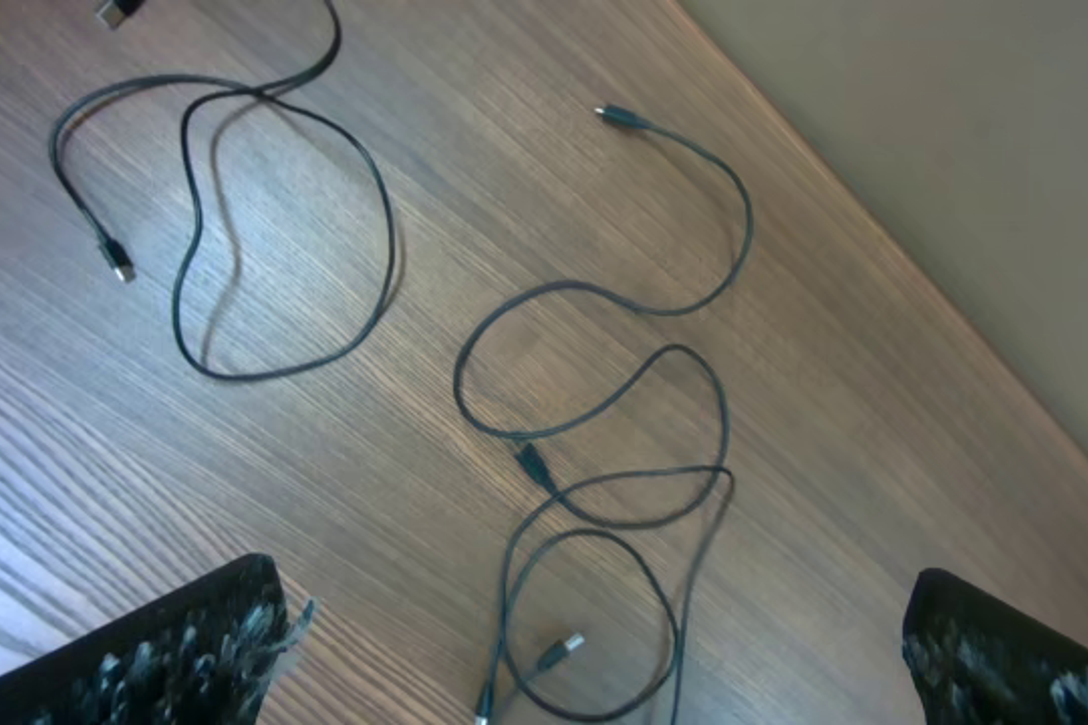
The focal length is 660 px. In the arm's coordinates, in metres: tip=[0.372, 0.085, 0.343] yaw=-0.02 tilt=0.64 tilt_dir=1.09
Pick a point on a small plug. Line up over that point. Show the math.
Small plug: at (111, 250)
Going straight down, the gripper lands at: (431, 470)
Gap right in the image ≈ -0.191 m
Gap up in the image ≈ 0.131 m
Image right, in the arm's axes = (cos(yaw), sin(yaw)) = (cos(-0.02), sin(-0.02)) = (1.000, -0.020)
Image up, in the arm's axes = (-sin(yaw), cos(yaw)) = (0.020, 1.000)
Move = gap right · image right + gap up · image up = -0.191 · (1.000, -0.020) + 0.131 · (0.020, 1.000) = (-0.188, 0.135) m
Goal = tip + move = (0.372, 0.085) + (-0.188, 0.135) = (0.184, 0.220) m
Length of the move = √((-0.188)² + 0.135²) = 0.231 m
Lined up before the move (within 0.02 m)? 0.231 ≥ 0.02, so no
